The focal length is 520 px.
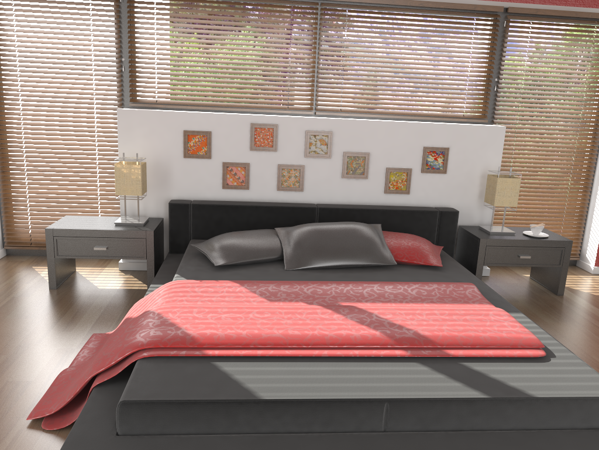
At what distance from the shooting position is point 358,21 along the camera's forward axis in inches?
156

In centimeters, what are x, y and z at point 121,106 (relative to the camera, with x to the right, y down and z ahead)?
(-137, -91, 399)

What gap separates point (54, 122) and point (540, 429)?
3739mm

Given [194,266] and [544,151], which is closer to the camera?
[194,266]

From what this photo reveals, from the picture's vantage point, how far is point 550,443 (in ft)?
5.95

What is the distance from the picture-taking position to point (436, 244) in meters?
3.96

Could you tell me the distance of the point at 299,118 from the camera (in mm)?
3824

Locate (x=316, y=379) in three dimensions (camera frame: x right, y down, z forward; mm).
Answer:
(62, 574, 1925)

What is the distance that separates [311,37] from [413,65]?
849 mm

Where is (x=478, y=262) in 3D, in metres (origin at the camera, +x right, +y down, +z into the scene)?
(1.29, 0.27, 3.74)

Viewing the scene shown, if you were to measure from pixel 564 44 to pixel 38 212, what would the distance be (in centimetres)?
439

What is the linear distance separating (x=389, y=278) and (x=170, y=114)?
1.95 metres

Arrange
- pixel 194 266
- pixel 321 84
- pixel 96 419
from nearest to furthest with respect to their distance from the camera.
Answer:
pixel 96 419 < pixel 194 266 < pixel 321 84

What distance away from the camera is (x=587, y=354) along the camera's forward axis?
2.93 metres

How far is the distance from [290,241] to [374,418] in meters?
1.62

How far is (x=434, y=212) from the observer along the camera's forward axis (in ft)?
12.8

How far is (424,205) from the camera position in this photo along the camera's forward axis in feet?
13.3

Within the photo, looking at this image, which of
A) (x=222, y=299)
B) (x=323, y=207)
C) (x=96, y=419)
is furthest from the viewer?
(x=323, y=207)

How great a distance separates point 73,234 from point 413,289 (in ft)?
7.30

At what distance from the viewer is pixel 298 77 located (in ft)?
13.4

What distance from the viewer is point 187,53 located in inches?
155

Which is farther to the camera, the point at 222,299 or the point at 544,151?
the point at 544,151

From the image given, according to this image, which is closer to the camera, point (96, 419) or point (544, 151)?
point (96, 419)
